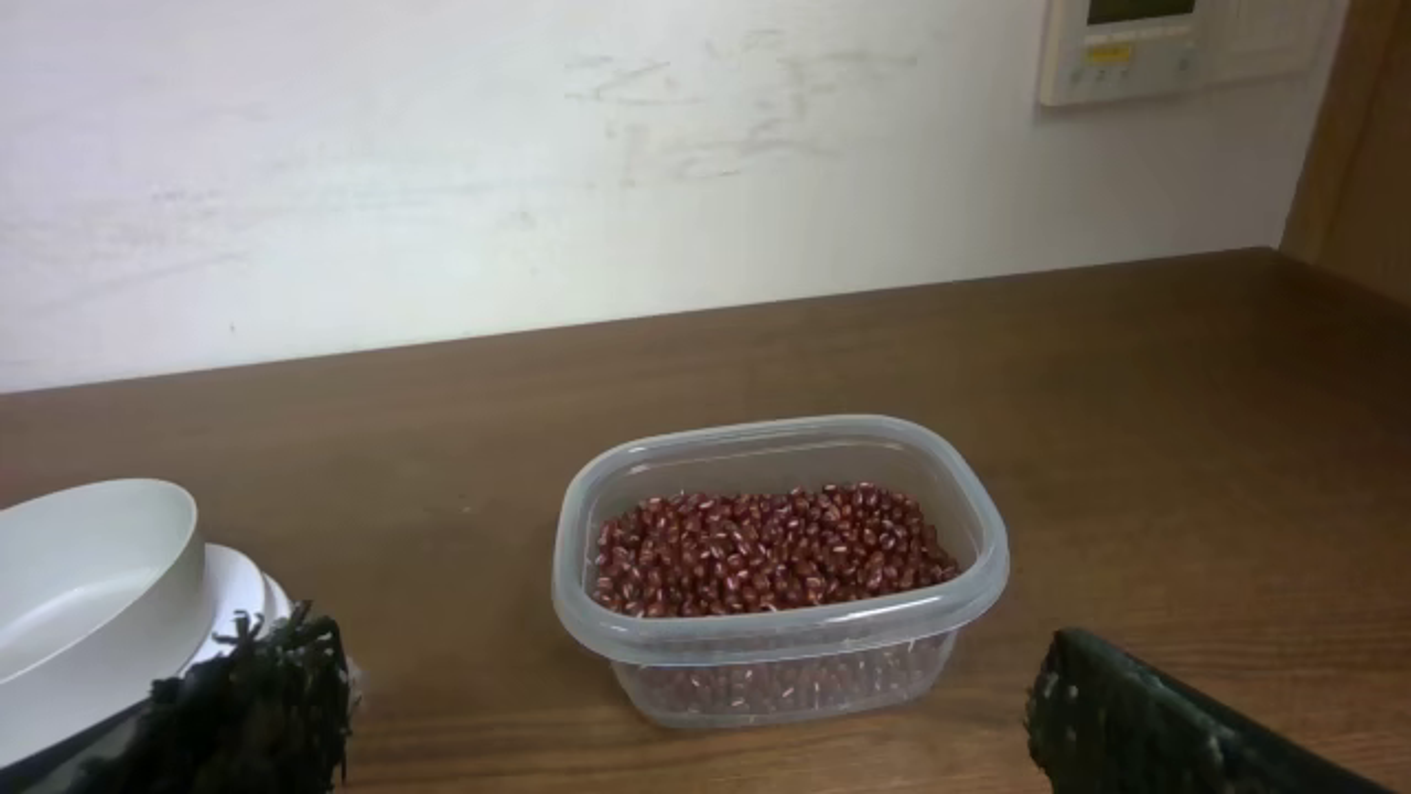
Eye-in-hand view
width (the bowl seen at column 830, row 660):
15 centimetres
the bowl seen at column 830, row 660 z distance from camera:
24 centimetres
